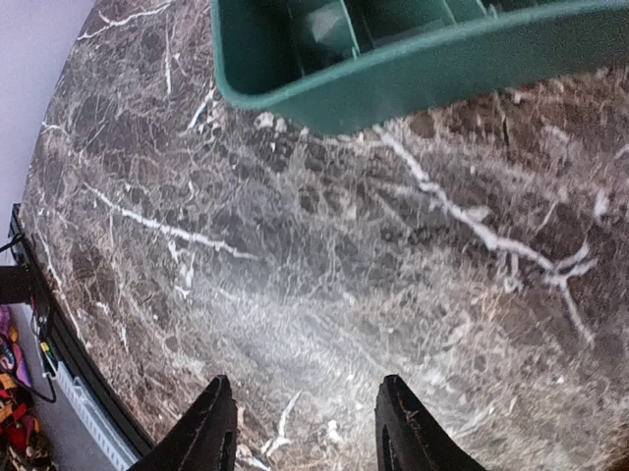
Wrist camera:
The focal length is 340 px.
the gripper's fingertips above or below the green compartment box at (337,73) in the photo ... below
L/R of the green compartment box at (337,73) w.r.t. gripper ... right
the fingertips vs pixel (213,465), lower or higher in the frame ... higher
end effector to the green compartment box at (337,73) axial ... 7.0 cm
